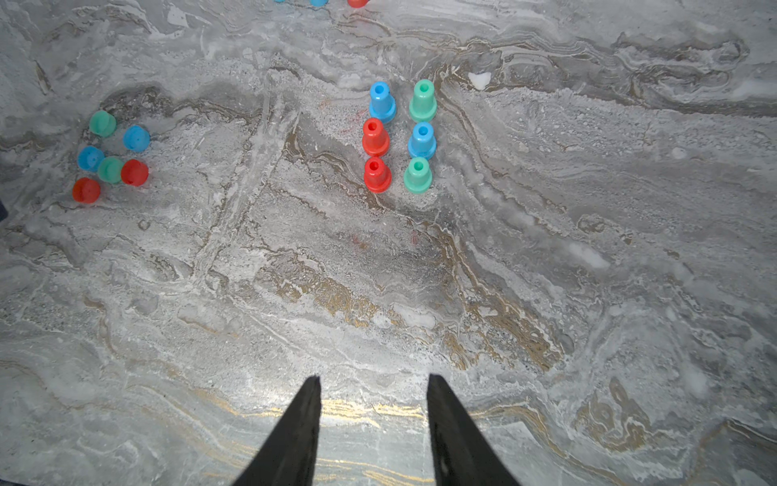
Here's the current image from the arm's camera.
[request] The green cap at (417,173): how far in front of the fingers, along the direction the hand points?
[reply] 160 millimetres.
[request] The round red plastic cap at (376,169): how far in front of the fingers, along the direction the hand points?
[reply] 173 millimetres.
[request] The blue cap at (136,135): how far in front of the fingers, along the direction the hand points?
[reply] 246 millimetres.
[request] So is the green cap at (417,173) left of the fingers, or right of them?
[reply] Right.
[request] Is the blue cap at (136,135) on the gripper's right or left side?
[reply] Left.
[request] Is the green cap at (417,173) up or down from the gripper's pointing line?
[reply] Up.
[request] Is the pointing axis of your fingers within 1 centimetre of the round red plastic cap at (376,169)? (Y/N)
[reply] N.
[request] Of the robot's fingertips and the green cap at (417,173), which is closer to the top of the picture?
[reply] The green cap at (417,173).
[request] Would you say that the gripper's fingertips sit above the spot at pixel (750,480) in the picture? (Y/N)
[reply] Y.
